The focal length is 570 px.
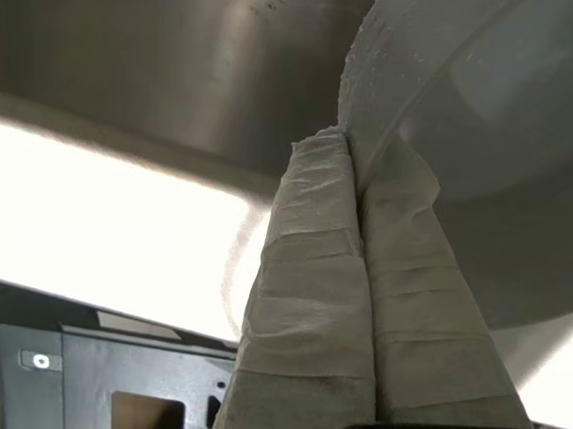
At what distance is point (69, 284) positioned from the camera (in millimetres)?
255

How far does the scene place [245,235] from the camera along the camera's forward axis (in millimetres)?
228

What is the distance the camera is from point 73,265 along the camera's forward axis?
24.7cm

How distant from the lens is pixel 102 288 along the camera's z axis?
254 millimetres
